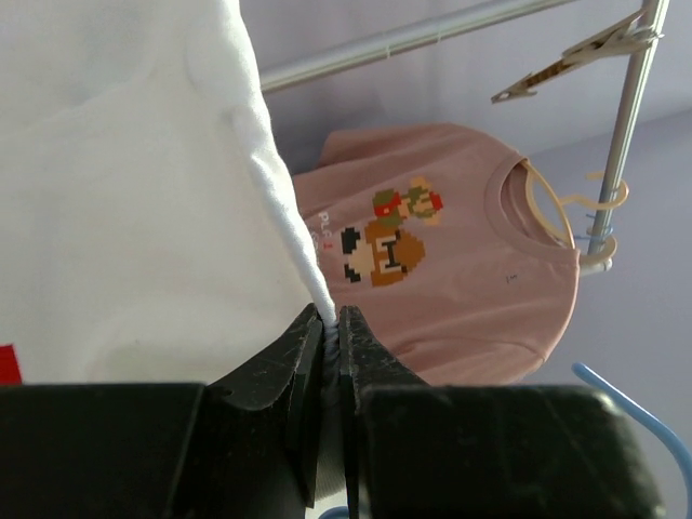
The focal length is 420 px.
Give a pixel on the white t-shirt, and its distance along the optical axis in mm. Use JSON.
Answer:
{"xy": [119, 195], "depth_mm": 178}

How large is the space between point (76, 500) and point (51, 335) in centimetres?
17.9

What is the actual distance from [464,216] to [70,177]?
499 millimetres

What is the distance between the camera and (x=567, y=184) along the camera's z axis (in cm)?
88.2

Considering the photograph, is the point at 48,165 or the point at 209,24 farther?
the point at 48,165

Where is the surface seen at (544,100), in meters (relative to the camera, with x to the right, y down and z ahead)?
(0.368, -0.312, 0.790)

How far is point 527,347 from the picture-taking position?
0.471 meters

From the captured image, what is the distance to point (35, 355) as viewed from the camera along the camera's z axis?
172 mm

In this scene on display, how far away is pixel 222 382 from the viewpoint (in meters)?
0.081

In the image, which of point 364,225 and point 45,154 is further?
point 364,225

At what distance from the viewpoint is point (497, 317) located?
0.501m

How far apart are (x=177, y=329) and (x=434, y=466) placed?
0.523ft

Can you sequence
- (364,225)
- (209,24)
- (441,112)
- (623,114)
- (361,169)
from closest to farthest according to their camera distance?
1. (209,24)
2. (623,114)
3. (364,225)
4. (361,169)
5. (441,112)

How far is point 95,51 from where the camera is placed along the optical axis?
17.4 centimetres

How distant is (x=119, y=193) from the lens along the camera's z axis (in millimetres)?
178

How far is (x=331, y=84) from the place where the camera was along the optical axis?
2.234ft

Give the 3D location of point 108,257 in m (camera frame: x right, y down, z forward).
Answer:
(-0.102, -0.003, 0.178)

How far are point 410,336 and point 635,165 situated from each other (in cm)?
67.7
